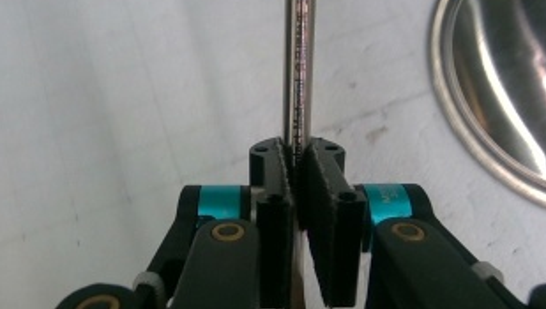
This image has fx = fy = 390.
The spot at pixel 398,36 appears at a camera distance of 7.2 inches.
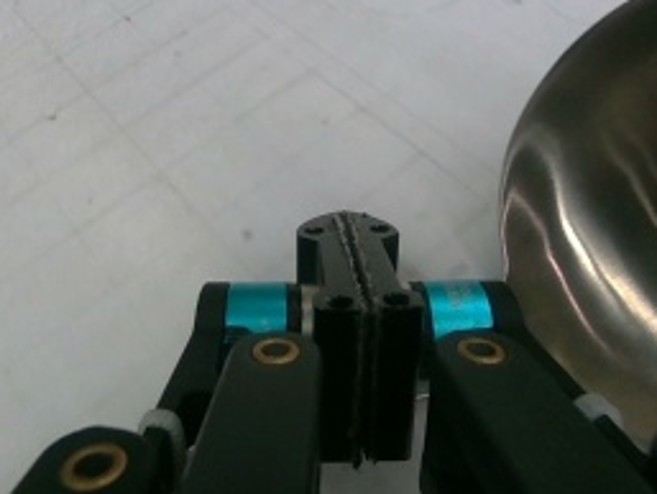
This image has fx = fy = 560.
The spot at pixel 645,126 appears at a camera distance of 3.4 inches.
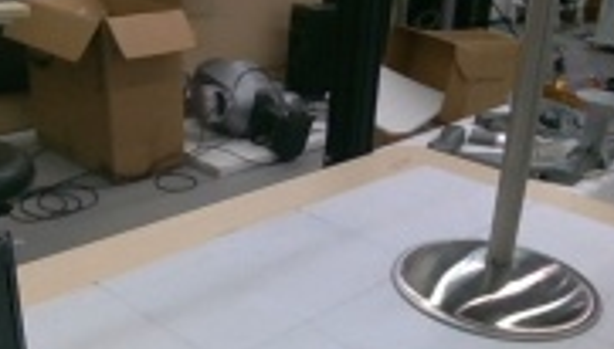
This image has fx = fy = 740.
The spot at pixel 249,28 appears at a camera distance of 130.1 inches.
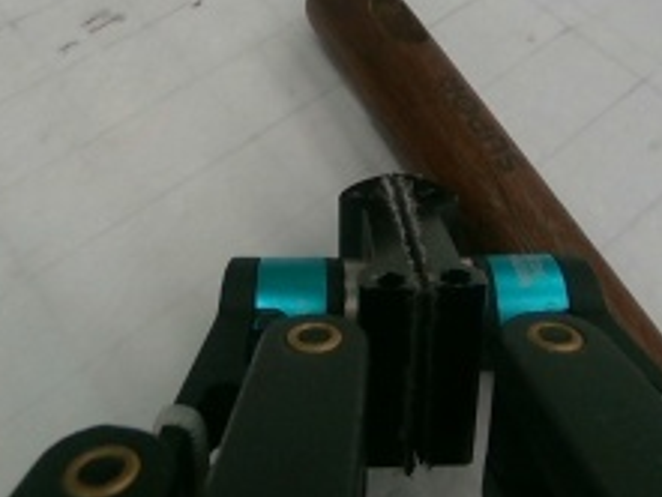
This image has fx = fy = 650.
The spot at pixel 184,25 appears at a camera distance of 5.5 inches.
